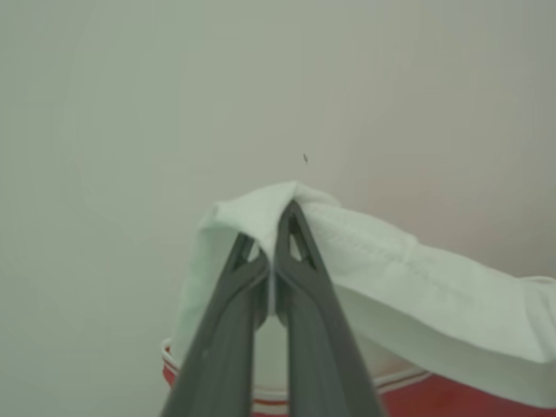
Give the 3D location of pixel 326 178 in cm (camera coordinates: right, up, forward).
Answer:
(4.7, 3.0, 38.3)

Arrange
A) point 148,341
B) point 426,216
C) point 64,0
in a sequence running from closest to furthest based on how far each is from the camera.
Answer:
1. point 64,0
2. point 148,341
3. point 426,216

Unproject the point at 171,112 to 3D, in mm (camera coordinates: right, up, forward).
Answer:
(-92, 83, 328)

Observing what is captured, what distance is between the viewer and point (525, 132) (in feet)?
1.599

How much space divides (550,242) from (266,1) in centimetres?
44.8

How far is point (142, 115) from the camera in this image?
0.321m

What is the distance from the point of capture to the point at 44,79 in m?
0.293

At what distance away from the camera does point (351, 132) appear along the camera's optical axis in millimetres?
386

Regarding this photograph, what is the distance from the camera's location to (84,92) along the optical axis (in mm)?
304

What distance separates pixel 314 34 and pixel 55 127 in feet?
0.814

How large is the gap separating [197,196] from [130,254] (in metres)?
0.077

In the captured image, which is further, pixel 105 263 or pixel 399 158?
pixel 399 158

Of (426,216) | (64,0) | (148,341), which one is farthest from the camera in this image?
(426,216)

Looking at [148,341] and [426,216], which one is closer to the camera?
[148,341]

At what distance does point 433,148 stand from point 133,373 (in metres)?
0.376

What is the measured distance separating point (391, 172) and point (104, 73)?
0.286m

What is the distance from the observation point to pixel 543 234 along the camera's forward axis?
49.5 cm

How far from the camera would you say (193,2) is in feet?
1.061

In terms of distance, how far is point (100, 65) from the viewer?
305 mm

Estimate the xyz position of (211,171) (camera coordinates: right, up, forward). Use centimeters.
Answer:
(-6.0, 3.4, 34.7)

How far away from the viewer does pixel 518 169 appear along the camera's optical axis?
488mm

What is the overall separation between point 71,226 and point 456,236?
38.9cm
